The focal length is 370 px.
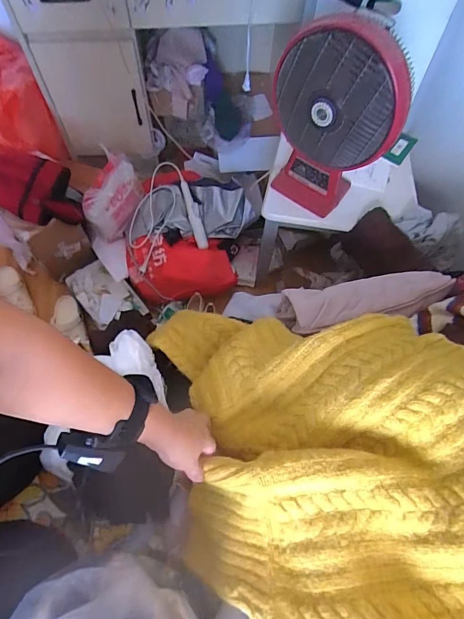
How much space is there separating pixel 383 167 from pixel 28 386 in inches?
40.40

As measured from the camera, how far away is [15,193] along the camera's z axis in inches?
43.87

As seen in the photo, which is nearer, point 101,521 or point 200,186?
point 101,521

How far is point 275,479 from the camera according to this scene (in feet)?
1.515

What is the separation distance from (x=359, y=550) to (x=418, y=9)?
1079mm

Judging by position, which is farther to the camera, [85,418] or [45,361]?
[85,418]

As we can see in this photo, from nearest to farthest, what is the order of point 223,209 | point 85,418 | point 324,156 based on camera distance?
point 85,418
point 324,156
point 223,209

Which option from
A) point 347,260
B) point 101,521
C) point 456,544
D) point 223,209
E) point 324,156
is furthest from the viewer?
point 223,209

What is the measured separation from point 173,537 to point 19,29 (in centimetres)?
134.1

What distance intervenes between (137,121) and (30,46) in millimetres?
347

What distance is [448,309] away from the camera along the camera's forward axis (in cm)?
65.2

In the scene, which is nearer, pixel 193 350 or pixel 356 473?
pixel 356 473

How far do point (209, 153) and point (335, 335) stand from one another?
1.028 meters

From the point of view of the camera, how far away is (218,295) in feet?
4.026

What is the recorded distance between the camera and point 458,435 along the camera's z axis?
17.86 inches

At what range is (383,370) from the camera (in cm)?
52.1

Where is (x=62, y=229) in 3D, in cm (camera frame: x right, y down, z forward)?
(-53.2, -25.2, 117.9)

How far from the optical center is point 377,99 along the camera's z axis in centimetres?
70.1

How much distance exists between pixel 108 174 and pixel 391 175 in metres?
0.882

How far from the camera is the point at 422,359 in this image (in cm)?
51.7

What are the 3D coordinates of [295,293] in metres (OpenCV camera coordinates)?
(0.127, -0.031, 0.742)

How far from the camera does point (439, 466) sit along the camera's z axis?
0.466 meters

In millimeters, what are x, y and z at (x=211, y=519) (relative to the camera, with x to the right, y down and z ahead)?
(-30, 300, 534)
